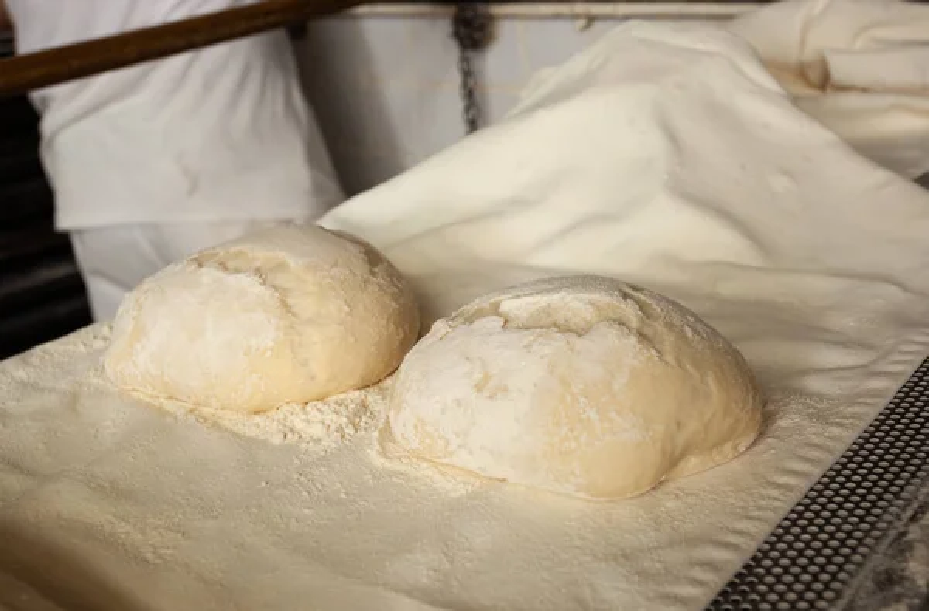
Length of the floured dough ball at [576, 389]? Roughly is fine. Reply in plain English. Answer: Probably 0.25 m.
